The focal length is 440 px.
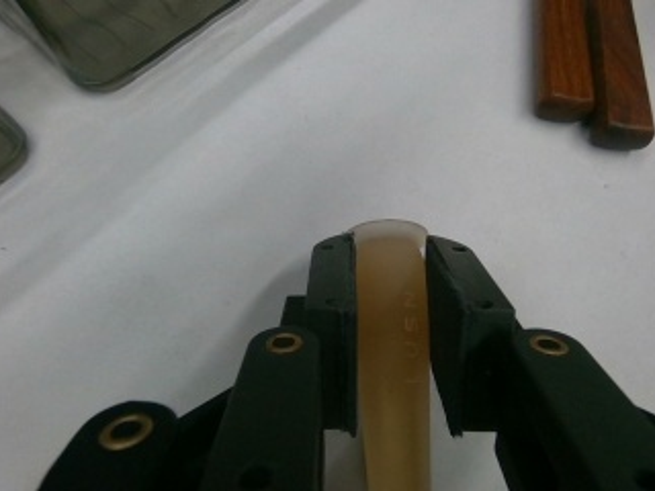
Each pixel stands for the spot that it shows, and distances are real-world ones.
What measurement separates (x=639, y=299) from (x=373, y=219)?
7.3 centimetres

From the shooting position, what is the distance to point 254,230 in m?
0.12

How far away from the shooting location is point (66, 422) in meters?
0.10

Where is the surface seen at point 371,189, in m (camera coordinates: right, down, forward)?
(0.013, -0.016, 0.125)

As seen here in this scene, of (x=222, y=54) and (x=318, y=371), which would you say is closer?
(x=318, y=371)

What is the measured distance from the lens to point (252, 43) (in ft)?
0.48

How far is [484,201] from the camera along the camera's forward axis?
124 millimetres

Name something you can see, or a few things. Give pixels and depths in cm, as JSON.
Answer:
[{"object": "spoon", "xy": [394, 338], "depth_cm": 8.1}]

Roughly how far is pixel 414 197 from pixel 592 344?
0.194 ft

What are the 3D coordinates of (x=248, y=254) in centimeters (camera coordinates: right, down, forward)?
(-2.1, 0.2, 11.7)

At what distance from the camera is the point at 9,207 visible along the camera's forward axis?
0.12 meters

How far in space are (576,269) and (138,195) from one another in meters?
0.12

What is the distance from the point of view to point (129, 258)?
11.7cm

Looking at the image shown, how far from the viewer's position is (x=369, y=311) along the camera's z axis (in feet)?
0.27

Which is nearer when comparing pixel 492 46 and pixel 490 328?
pixel 490 328

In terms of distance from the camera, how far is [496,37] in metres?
0.15

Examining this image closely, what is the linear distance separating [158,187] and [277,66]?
55 millimetres

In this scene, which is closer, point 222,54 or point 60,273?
point 60,273
